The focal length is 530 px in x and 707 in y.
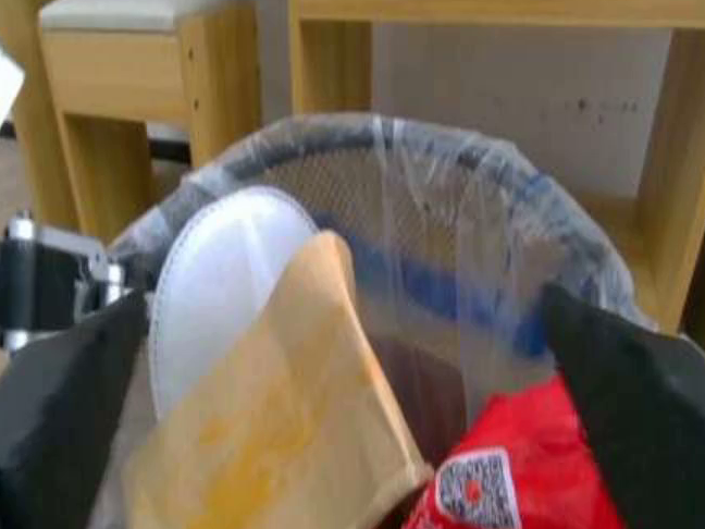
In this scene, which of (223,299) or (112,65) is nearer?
(223,299)

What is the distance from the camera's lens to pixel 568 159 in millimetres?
1252

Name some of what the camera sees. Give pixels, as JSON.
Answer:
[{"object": "tan bag", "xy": [271, 467]}]

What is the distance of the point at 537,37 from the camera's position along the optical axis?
3.973 ft

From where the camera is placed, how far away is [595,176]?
4.080ft

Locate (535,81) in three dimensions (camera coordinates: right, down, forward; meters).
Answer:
(0.399, -0.300, 1.232)

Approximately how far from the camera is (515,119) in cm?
126.4

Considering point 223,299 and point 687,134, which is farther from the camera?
point 687,134

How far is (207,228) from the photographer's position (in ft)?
0.654

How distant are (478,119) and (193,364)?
1.173m

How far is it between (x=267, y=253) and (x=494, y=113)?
1.157 m

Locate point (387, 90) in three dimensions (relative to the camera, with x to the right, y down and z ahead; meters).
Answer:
(0.082, -0.315, 1.331)

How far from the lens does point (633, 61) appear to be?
3.846ft

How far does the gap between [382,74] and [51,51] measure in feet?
2.389

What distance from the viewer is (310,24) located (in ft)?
2.816

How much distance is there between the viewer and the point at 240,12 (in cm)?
103.9

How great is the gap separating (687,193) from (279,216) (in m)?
0.770
